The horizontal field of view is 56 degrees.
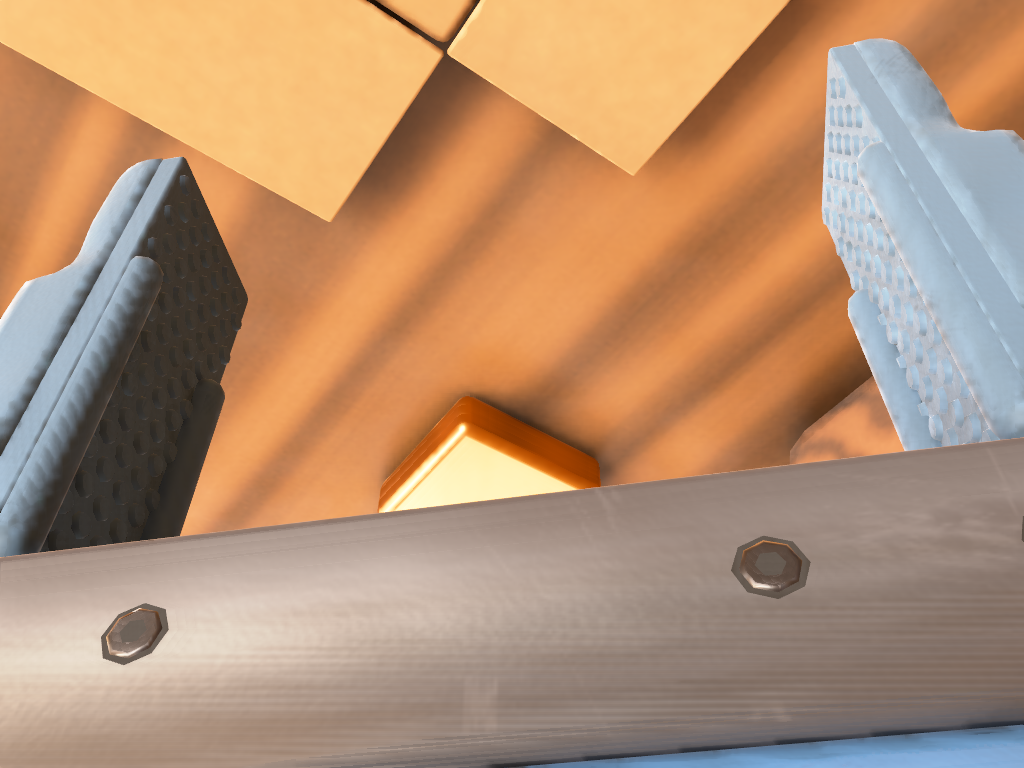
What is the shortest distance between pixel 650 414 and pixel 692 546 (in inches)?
10.82

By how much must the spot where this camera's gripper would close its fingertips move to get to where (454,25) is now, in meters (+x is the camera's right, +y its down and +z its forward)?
(-0.014, -0.056, 0.084)

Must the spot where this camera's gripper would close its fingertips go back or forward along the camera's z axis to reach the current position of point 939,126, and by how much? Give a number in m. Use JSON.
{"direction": "back", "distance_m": 0.036}

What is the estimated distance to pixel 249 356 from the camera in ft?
1.047

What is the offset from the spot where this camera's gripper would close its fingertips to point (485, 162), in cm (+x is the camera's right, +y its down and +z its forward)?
(-0.7, -3.1, 12.0)

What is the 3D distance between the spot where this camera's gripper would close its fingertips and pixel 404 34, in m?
0.102

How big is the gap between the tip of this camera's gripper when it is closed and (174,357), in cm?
5.6

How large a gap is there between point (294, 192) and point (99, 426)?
0.161m

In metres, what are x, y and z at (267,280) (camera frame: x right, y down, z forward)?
(-0.075, -0.032, 0.298)

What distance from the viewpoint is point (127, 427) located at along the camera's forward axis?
119mm

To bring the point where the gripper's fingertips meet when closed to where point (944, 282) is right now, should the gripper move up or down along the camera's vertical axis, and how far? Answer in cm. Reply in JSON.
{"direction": "down", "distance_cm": 2.1}

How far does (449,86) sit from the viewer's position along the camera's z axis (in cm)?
25.5

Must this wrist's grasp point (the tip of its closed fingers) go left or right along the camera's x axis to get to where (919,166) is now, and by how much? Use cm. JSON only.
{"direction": "right", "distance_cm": 4.6}

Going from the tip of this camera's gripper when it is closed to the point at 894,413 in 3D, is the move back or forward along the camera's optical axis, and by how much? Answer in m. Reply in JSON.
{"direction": "back", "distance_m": 0.035}

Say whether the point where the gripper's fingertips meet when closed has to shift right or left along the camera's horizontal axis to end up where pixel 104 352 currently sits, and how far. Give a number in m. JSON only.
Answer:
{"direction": "left", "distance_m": 0.047}

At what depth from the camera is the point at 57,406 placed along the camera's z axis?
0.105 m

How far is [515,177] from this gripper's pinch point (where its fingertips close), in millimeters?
126

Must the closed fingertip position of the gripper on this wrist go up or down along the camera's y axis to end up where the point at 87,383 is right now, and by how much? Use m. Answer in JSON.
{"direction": "down", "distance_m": 0.031}

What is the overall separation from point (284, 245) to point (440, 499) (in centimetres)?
10.5

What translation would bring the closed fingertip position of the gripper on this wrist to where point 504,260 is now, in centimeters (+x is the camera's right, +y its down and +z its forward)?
(-0.2, -0.6, 14.2)
